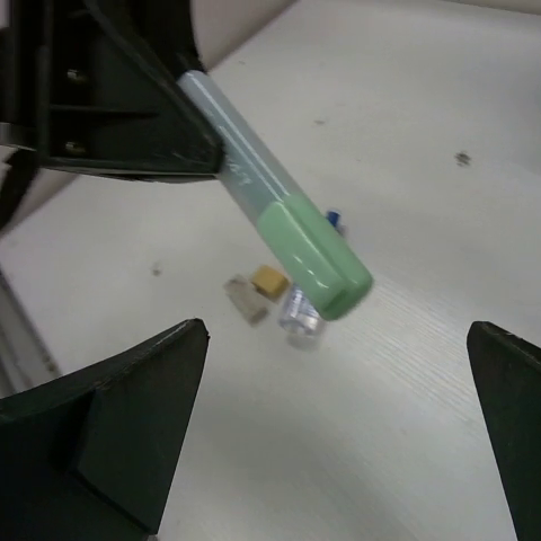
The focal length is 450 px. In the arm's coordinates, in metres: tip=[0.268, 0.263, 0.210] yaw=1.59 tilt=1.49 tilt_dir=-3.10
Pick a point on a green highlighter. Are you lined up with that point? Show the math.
Green highlighter: at (313, 254)
Going straight down, the gripper lands at: (334, 330)
Error right in the picture ≈ -0.002 m
Error up in the picture ≈ 0.018 m
Picture right, in the arm's axes = (cos(yaw), sin(yaw)) = (cos(1.59), sin(1.59)) = (-0.019, 1.000)
Picture up, in the arm's axes = (-sin(yaw), cos(yaw)) = (-1.000, -0.019)
Move = error right × picture right + error up × picture up = -0.002 × (-0.019, 1.000) + 0.018 × (-1.000, -0.019) = (-0.018, -0.002) m
Target = tip + move = (0.268, 0.263) + (-0.018, -0.002) = (0.250, 0.261) m
Distance to move = √((-0.018)² + (-0.002)²) = 0.018 m
Lined up (within 0.02 m)? 0.018 < 0.02, so yes
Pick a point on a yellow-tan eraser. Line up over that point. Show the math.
Yellow-tan eraser: at (268, 282)
Going straight down, the gripper lands at: (334, 330)
Error right in the picture ≈ -0.126 m
Error up in the picture ≈ 0.172 m
Picture right, in the arm's axes = (cos(yaw), sin(yaw)) = (cos(1.59), sin(1.59)) = (-0.019, 1.000)
Picture up, in the arm's axes = (-sin(yaw), cos(yaw)) = (-1.000, -0.019)
Move = error right × picture right + error up × picture up = -0.126 × (-0.019, 1.000) + 0.172 × (-1.000, -0.019) = (-0.170, -0.129) m
Target = tip + move = (0.268, 0.263) + (-0.170, -0.129) = (0.098, 0.134) m
Distance to move = √((-0.170)² + (-0.129)²) = 0.213 m
Already lined up (within 0.02 m)? 0.213 ≥ 0.02, so no
